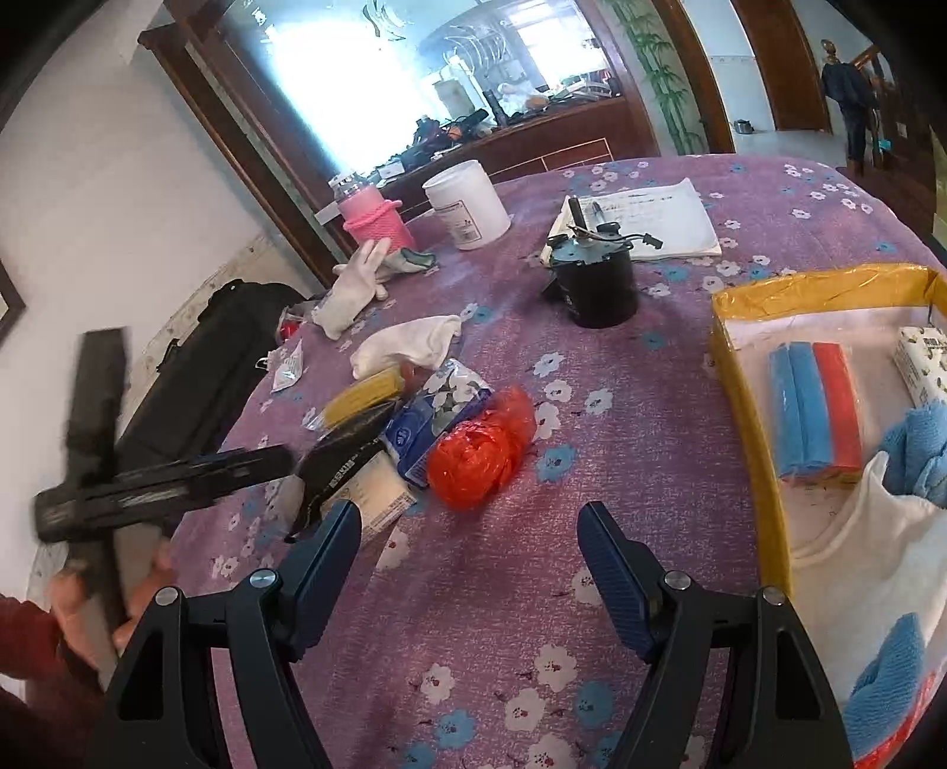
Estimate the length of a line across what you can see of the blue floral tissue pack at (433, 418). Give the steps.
Actual span ≈ 7.5 cm
Opposite edges: (397, 470), (469, 369)
Span in pixels = √((469 - 397)² + (470 - 369)²) = 124 px
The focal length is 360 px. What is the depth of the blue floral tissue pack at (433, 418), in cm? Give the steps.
Depth = focal length × actual span / span in pixels = 360 × 7.5 / 124 = 21.8 cm
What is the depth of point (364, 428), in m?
0.241
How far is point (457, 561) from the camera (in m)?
0.180
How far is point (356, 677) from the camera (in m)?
0.154
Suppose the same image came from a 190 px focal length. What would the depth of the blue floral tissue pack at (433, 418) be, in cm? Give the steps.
Depth = focal length × actual span / span in pixels = 190 × 7.5 / 124 = 11.5 cm
